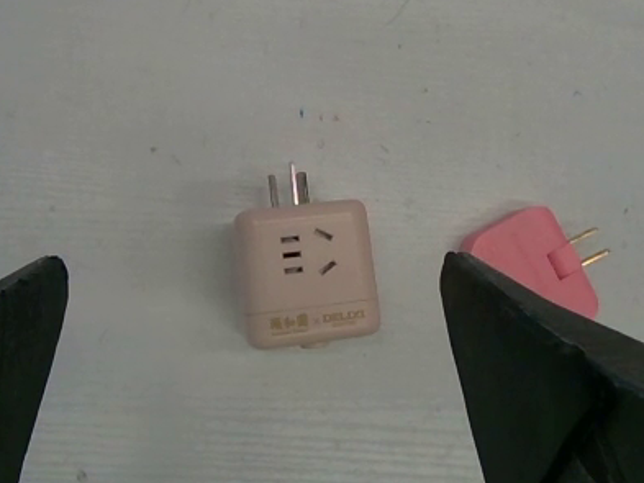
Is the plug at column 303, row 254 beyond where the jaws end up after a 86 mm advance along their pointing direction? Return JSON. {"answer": false}
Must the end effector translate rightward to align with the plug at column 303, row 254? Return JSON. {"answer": true}
